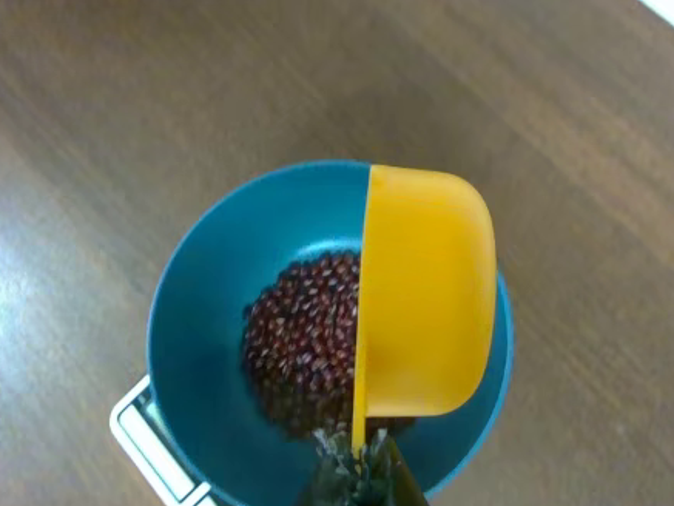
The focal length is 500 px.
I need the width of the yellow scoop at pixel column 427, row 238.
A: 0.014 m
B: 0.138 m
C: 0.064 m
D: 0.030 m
D

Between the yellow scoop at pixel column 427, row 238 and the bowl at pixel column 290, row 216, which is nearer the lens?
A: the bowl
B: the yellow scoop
B

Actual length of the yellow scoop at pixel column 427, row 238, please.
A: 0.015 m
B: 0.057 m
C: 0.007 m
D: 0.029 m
B

